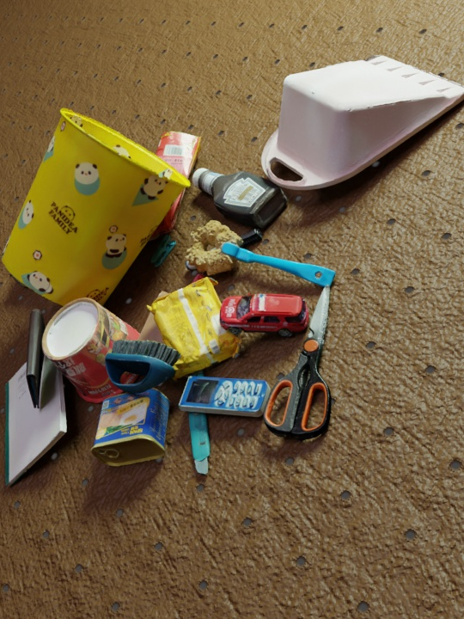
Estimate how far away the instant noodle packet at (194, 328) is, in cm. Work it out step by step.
Endpoints: (180, 288), (210, 366)
True size ≈ 11.8 cm
Size in pixels = √((210 − 180)² + (366 − 288)²) = 84 px
Focal length ≈ 790 px
Depth = focal length × true size / size in pixels = 790 × 11.8 / 84 = 111.0 cm
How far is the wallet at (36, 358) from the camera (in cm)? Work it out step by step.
Endpoints: (42, 310), (34, 406)
True size ≈ 14.7 cm
Size in pixels = √((42 − 34)² + (406 − 310)²) = 96 px
Depth = focal length × true size / size in pixels = 790 × 14.7 / 96 = 121.0 cm
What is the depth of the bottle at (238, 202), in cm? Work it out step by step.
Endpoints: (192, 174), (282, 212)
True size ≈ 15.6 cm
Size in pixels = √((282 − 192)² + (212 − 174)²) = 98 px
Depth = focal length × true size / size in pixels = 790 × 15.6 / 98 = 125.8 cm
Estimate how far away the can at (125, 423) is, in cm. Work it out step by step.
Endpoints: (97, 426), (167, 426)
True size ≈ 9.6 cm
Size in pixels = 167 − 97 = 70 px
Depth = focal length × true size / size in pixels = 790 × 9.6 / 70 = 108.3 cm
